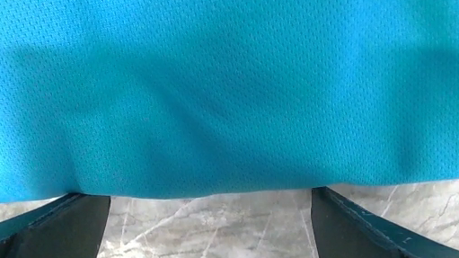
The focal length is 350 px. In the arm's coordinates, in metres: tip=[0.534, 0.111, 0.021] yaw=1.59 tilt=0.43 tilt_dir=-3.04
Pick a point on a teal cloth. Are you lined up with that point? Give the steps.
Teal cloth: at (139, 63)
Going straight down, the gripper lands at: (209, 190)
Offset right in the picture ≈ -0.023 m
Offset up in the picture ≈ 0.054 m
Picture right, in the arm's axes = (cos(yaw), sin(yaw)) = (cos(1.59), sin(1.59)) = (-0.019, 1.000)
Picture up, in the arm's axes = (-sin(yaw), cos(yaw)) = (-1.000, -0.019)
Move = offset right × picture right + offset up × picture up = -0.023 × (-0.019, 1.000) + 0.054 × (-1.000, -0.019) = (-0.054, -0.024) m
Target = tip + move = (0.534, 0.111) + (-0.054, -0.024) = (0.480, 0.087) m
Length of the move = √((-0.054)² + (-0.024)²) = 0.059 m
Lined up (within 0.02 m)? 0.059 ≥ 0.02, so no
